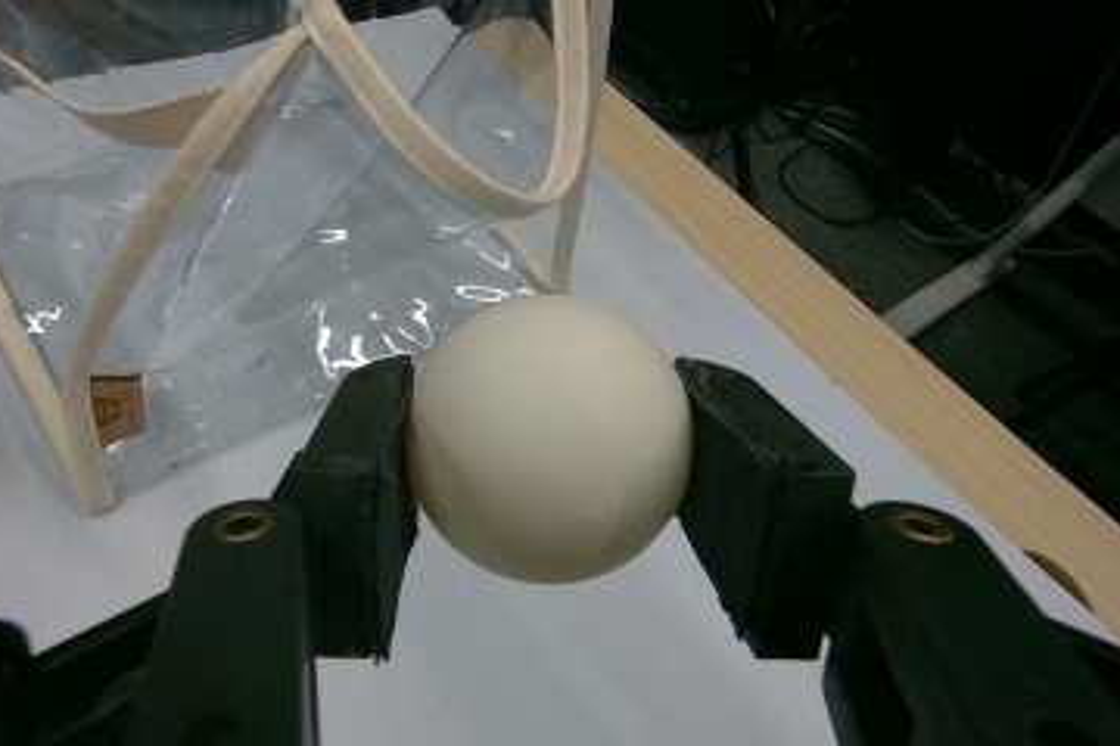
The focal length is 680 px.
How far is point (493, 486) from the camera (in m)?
0.079
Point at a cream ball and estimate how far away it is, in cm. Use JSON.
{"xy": [549, 436], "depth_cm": 7.8}
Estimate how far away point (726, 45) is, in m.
1.473
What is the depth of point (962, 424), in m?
0.398
